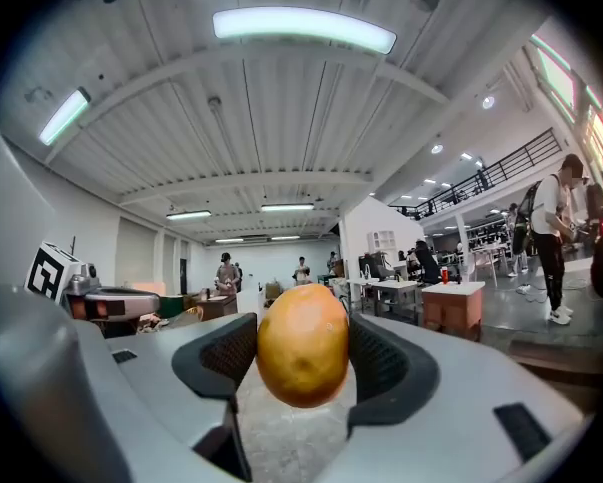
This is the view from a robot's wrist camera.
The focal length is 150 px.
What is the Euclidean distance between pixel <365, 175> and pixel <292, 160>?
A) 2.29 m B) 1.04 m C) 0.70 m D) 1.55 m

D) 1.55 m

Say the depth of pixel <194, 132>.
A) 3.12 m B) 1.43 m C) 6.79 m D) 0.66 m

B) 1.43 m

Give the depth of pixel <411, 140> relative to the camera.
A) 2.56 m B) 1.67 m C) 1.09 m

B) 1.67 m

How far away does pixel <292, 160> sit from the point where this was shot?
A) 1.47 m B) 3.67 m C) 2.32 m D) 0.93 m

C) 2.32 m

Give an estimate of the distance between pixel <411, 140> and pixel <356, 116>.
A) 0.94 m B) 0.50 m

A) 0.94 m

